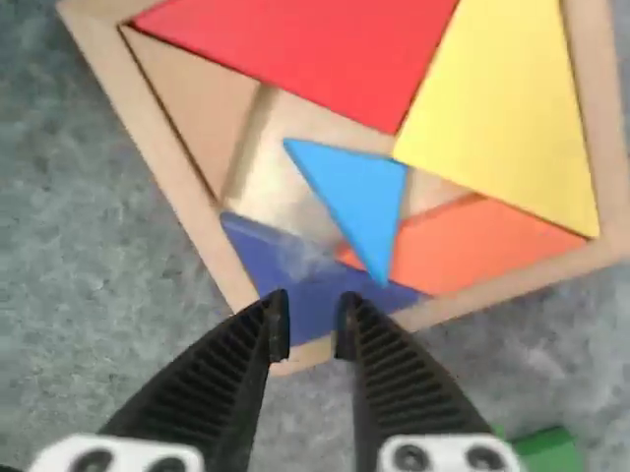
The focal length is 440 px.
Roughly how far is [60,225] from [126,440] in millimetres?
83

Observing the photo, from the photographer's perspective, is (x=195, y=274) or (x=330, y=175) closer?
(x=330, y=175)

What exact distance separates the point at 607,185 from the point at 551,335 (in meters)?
0.059

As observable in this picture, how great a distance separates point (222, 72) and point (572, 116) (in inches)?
3.57

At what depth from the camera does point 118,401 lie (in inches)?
6.34

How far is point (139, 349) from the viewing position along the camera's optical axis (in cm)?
15.2

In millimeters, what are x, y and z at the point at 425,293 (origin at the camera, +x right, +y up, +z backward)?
(31, -18, -138)

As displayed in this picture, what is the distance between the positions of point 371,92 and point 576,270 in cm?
8.4

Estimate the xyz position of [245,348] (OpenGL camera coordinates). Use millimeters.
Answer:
(-18, -26, -102)

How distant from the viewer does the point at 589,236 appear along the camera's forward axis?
0.430 feet

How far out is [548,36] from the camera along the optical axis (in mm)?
109

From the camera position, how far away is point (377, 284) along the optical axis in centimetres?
13.6

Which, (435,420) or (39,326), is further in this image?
(39,326)

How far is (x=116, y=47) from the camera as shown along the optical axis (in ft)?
0.348

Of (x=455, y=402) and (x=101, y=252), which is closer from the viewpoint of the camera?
(x=455, y=402)

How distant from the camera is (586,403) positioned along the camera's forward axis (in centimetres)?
17.0

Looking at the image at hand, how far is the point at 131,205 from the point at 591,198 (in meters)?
0.132

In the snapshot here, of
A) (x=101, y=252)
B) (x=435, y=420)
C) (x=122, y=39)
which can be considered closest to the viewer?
(x=435, y=420)

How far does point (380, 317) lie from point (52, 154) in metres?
0.101

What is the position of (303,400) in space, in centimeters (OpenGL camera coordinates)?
(-0.8, -6.1, -16.4)

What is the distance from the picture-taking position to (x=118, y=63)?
0.353 feet

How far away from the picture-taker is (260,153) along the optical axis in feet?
0.411

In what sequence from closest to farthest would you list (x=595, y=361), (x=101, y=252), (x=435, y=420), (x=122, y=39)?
1. (x=435, y=420)
2. (x=122, y=39)
3. (x=101, y=252)
4. (x=595, y=361)
